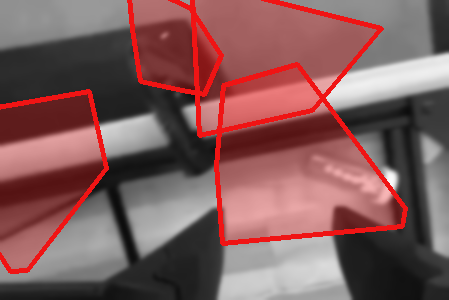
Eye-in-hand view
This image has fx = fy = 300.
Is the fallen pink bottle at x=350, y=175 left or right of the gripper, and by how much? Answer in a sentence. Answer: The left/right gap between the gripper fingers and the fallen pink bottle at x=350, y=175 measures 63 millimetres right.
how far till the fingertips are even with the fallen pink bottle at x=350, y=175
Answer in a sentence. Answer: The fingertips would draw level with the fallen pink bottle at x=350, y=175 after a forward move of 121 millimetres.
